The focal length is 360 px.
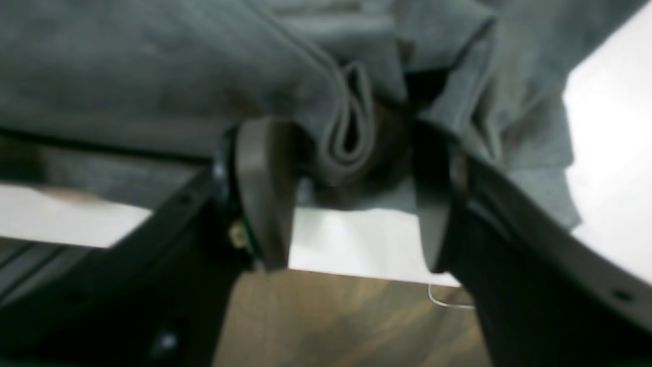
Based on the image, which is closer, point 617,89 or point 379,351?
point 617,89

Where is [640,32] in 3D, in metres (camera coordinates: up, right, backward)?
(0.052, 0.108, -0.114)

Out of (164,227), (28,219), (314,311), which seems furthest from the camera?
(314,311)

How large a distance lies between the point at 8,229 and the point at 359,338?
1.133 m

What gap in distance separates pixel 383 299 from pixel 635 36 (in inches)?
42.14

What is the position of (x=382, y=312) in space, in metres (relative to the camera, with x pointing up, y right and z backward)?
(-0.399, 0.179, -1.125)

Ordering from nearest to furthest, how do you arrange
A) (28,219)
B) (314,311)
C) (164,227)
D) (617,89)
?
(164,227)
(617,89)
(28,219)
(314,311)

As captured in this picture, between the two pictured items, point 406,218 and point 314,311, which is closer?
point 406,218

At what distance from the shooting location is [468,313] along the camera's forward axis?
1.100 meters

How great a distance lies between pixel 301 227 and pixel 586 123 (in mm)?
121

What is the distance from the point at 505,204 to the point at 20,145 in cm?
15.8

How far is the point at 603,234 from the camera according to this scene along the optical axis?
0.147 metres

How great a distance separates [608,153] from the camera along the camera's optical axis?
13.3cm

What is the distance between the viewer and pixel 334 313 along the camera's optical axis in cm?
113.6

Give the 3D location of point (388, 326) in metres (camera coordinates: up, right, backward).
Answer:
(-0.452, 0.198, -1.146)

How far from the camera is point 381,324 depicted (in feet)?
3.755

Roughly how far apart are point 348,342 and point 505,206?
3.999 ft

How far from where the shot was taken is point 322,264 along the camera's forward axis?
0.555 feet

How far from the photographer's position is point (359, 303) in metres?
1.116

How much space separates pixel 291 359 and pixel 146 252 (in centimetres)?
129.6

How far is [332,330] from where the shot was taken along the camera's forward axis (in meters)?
1.167

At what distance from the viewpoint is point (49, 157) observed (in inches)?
5.34

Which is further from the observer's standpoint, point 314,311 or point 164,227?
point 314,311
